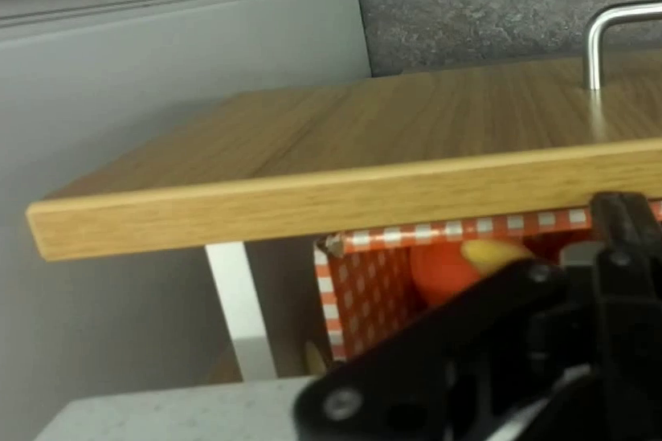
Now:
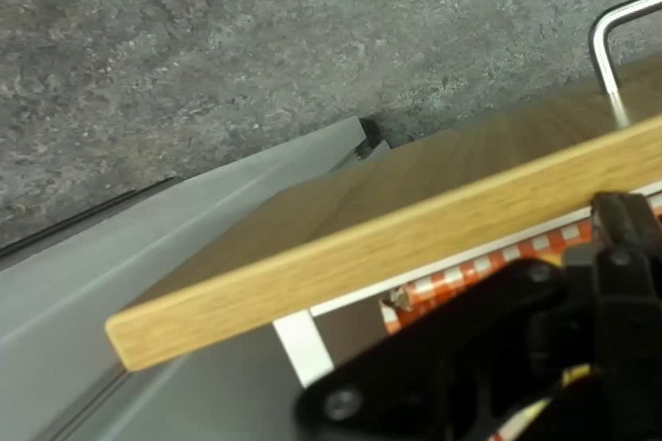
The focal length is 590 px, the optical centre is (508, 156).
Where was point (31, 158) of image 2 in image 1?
out of view
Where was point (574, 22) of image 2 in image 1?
out of view
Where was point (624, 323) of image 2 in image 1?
on the gripper
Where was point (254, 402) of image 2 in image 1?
[121, 122]
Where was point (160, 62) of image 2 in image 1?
out of view
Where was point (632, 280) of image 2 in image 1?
on the gripper
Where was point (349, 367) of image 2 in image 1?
on the gripper
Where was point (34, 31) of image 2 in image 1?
out of view
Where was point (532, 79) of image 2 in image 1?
out of view
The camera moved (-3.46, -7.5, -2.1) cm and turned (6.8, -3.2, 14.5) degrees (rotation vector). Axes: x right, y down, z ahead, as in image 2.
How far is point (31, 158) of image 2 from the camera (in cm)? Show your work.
Same point in image 1: out of view, so can't triangulate
Depth ≈ 103.1 cm
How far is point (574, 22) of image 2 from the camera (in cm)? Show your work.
Same point in image 1: out of view, so can't triangulate
Depth ≈ 96.2 cm
